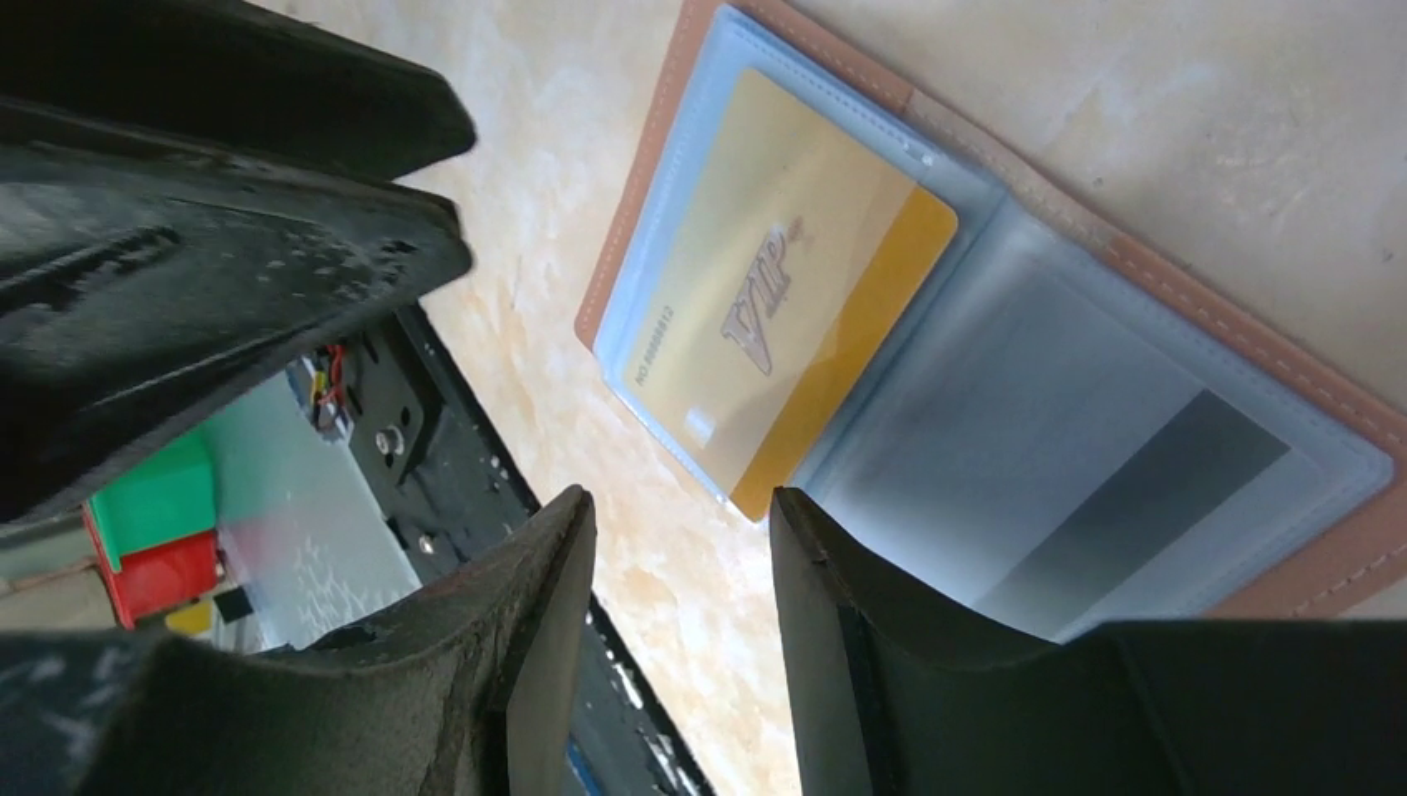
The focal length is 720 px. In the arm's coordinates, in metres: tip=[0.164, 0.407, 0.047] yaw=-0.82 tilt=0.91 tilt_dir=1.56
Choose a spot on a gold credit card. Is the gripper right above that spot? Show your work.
Gold credit card: pixel (813, 236)
Spot straight below the gripper: (758, 469)
Error right in the picture: about 0.013 m
Error up in the picture: about 0.054 m
Picture right, in the arm's axes = (cos(yaw), sin(yaw)) = (cos(-0.82), sin(-0.82)) = (0.682, -0.731)
Picture up, in the arm's axes = (-sin(yaw), cos(yaw)) = (0.731, 0.682)
Move = error right * picture right + error up * picture up = 0.013 * (0.682, -0.731) + 0.054 * (0.731, 0.682) = (0.048, 0.027) m
Goal = tip + move = (0.164, 0.407) + (0.048, 0.027) = (0.212, 0.434) m
Length of the move = sqrt(0.048^2 + 0.027^2) = 0.055 m
Lined up (within 0.02 m)? 0.055 >= 0.02, so no
